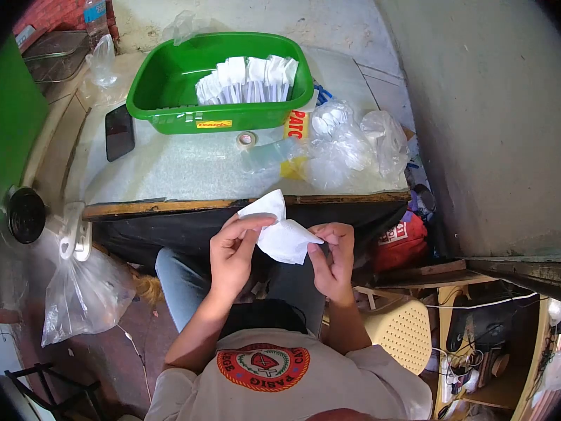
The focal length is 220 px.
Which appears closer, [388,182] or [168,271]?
[388,182]

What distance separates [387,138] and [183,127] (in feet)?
1.544

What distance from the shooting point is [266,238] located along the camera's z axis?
29.1cm

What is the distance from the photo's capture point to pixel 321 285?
0.909 feet

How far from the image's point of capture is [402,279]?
1.017m

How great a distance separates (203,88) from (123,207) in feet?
1.049

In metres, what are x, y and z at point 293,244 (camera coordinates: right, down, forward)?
(0.017, 0.045, 0.286)

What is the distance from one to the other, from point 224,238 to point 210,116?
29.0cm

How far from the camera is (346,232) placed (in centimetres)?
26.7

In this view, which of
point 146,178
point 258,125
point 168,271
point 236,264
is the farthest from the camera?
point 168,271

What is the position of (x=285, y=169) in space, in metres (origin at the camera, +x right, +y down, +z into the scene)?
(0.010, -0.087, 0.450)

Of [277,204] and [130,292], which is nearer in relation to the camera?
[277,204]

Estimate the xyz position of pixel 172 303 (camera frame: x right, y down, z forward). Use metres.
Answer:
(-0.319, 0.273, 0.534)

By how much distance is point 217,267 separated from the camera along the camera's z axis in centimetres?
27.3

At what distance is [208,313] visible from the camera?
0.279 metres

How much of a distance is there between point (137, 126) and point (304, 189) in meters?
0.443

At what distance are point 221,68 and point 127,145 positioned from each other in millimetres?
286

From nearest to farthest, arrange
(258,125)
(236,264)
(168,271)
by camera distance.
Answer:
(236,264) → (258,125) → (168,271)

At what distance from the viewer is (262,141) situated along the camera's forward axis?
0.467 m

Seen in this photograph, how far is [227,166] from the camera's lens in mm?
435

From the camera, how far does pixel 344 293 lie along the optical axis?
29.4cm

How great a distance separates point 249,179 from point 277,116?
0.158 m
